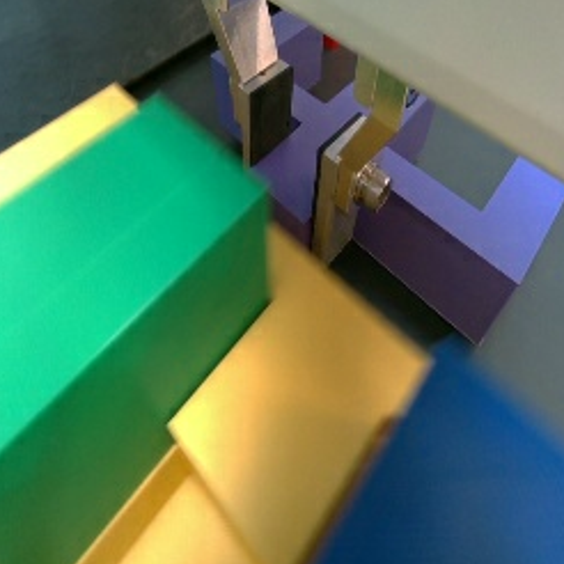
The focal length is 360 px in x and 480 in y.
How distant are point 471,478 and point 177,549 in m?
0.071

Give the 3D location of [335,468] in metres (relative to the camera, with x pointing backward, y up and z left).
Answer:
(-0.072, -0.028, -0.011)

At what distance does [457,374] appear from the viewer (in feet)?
0.168

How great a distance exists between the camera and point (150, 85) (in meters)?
0.237

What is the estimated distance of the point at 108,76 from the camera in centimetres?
21.4

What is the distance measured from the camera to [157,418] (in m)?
0.072

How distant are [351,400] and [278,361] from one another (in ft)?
0.057

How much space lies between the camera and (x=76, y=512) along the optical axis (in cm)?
6.4

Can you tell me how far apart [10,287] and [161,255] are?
0.025 meters

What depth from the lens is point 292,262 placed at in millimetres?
96

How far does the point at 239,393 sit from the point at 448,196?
3.95 inches

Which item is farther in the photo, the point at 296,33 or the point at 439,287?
the point at 296,33

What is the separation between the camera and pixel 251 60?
0.127m

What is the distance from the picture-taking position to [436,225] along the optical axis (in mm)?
129

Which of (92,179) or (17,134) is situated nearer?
(92,179)

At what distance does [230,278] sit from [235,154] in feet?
0.467

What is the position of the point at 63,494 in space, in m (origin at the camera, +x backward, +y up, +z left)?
(-0.059, -0.027, 0.037)

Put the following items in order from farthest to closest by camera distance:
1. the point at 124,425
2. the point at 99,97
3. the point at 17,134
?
the point at 17,134 → the point at 99,97 → the point at 124,425

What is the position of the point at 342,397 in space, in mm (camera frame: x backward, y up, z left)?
(-79, -19, -13)

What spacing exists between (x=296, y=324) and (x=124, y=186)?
44 mm

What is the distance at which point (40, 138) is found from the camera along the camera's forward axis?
0.394 feet

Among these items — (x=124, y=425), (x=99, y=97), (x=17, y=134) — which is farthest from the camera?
(x=17, y=134)

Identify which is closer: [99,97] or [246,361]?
[246,361]
